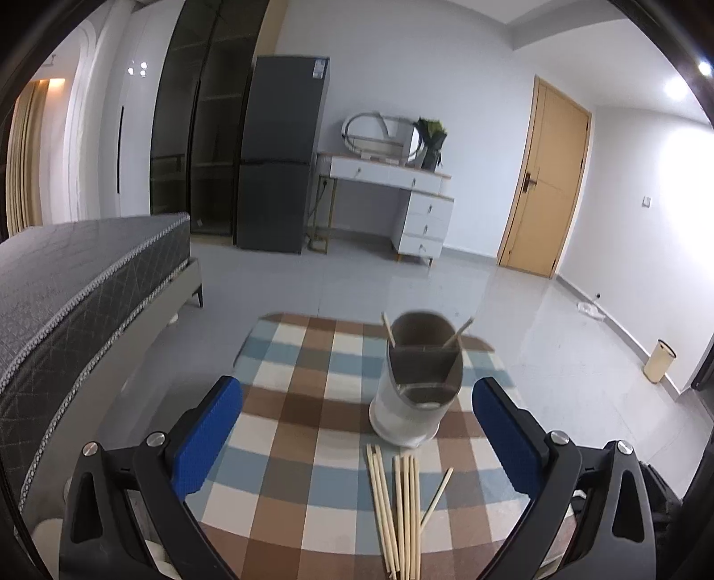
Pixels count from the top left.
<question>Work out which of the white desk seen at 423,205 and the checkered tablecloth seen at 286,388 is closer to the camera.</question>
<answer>the checkered tablecloth</answer>
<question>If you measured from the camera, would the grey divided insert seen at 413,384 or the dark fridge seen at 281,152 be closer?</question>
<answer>the grey divided insert</answer>
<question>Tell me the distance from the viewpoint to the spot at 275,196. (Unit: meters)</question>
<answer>1.66 m</answer>
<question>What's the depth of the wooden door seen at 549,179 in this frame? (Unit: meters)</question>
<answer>2.11 m</answer>
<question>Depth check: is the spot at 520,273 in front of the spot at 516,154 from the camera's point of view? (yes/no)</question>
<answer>no</answer>
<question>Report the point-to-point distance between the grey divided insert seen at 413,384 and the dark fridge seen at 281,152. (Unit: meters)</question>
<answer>1.67 m</answer>
